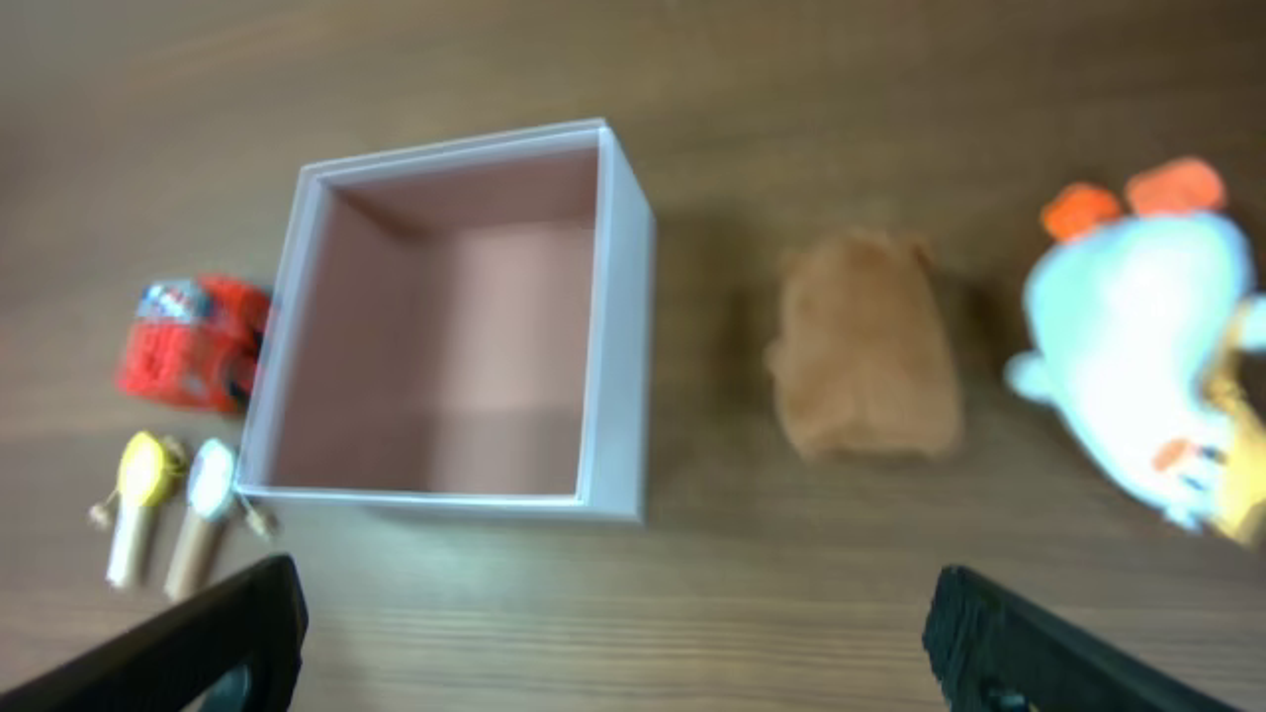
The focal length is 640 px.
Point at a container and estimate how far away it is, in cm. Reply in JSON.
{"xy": [450, 398], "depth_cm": 41.0}
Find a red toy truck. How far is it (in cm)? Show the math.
Position in the image: (194, 339)
Endpoints: (179, 407), (211, 276)
Apparent size = √((211 − 179)² + (407 − 276)²) = 135 px
Real size ≈ 9.0 cm
Distance from the camera = focal length × real size ÷ apparent size = 640 × 9.0 ÷ 135 = 42.7 cm
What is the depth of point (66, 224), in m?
0.589
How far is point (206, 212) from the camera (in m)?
0.536
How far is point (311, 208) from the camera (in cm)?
36.9
